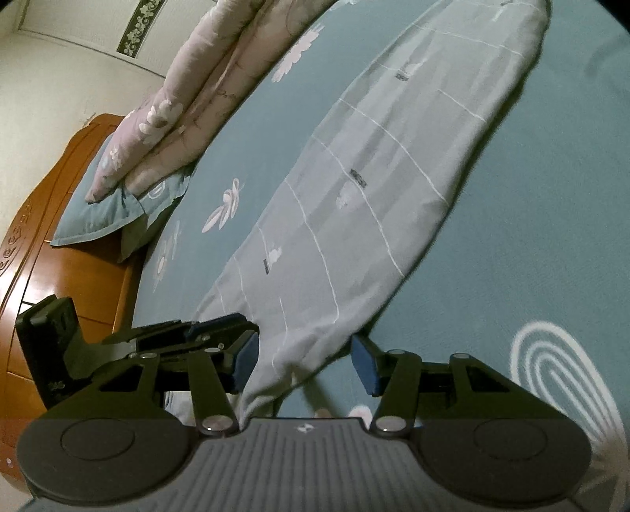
- Measure the straight-line distance from point [401, 166] to point [101, 279]. Give it in mm. Tell me briefly.
- The actual distance between point [401, 166] and point [101, 279] is close to 1049 mm.
- So which is further, point [401, 166] or point [142, 242]? Tell me briefly.
- Of point [401, 166] and point [142, 242], the more remote from the camera is point [142, 242].
- Can you tell if point [101, 279] is more than 350 mm away from the camera? (Y/N)
- Y
- Report the depth value at point [493, 63]. Give it in mm. Tell me briefly.
- From the lens, point [493, 63] is about 111 mm away.
- closer to camera: point [445, 249] or point [302, 354]? Tell me briefly.
- Of the two, point [445, 249] and point [302, 354], the one nearest the camera is point [445, 249].
- 70 mm — is point [317, 402] closer than that to the camera? (Y/N)
- N
